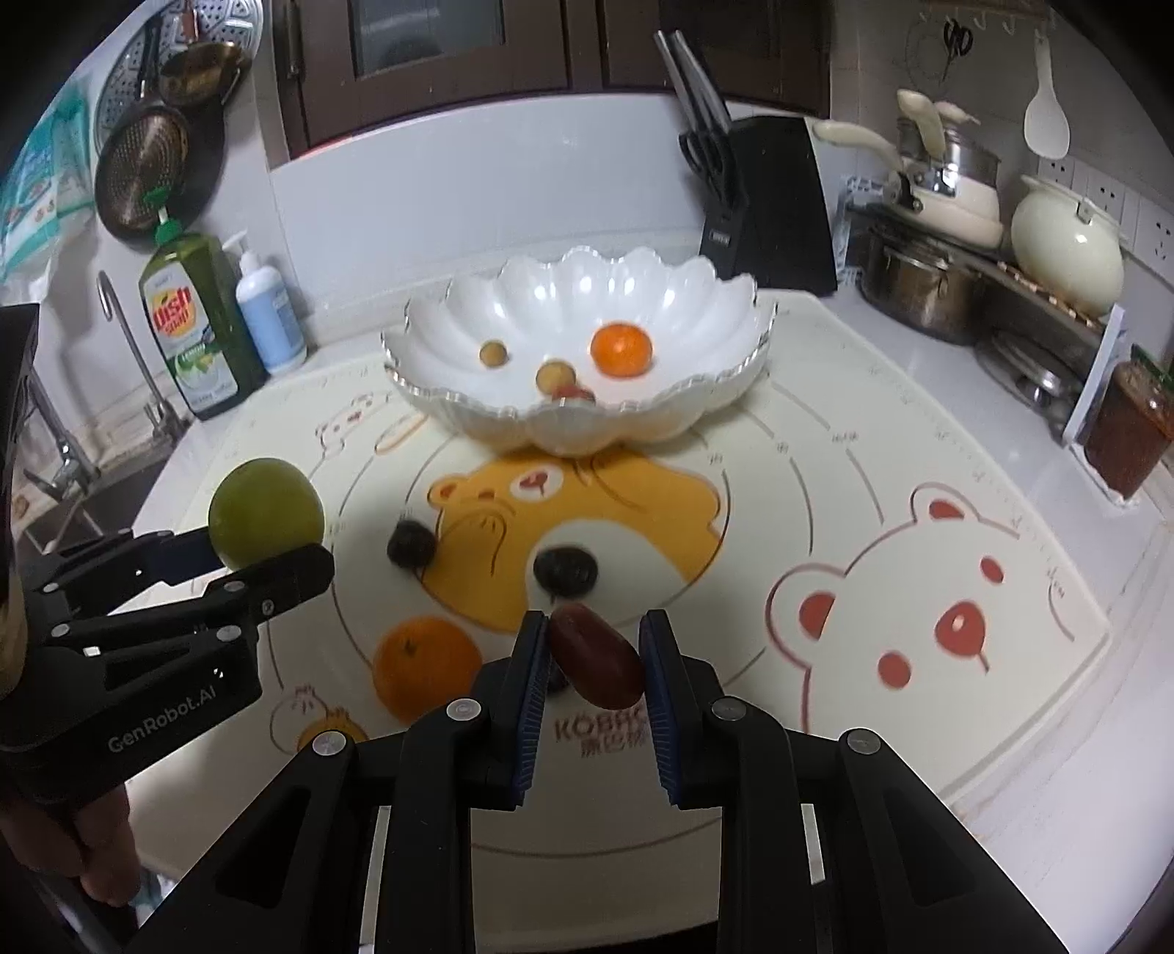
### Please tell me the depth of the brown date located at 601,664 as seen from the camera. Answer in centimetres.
I'd say 10.5 centimetres.

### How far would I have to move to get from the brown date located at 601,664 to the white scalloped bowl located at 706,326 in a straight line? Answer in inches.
The distance is about 12.8 inches.

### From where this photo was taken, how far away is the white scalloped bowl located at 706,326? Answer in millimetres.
I'd say 351 millimetres.

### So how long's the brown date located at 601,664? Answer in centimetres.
I'd say 3.1 centimetres.

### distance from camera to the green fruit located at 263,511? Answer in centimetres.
The camera is 12.4 centimetres from the green fruit located at 263,511.

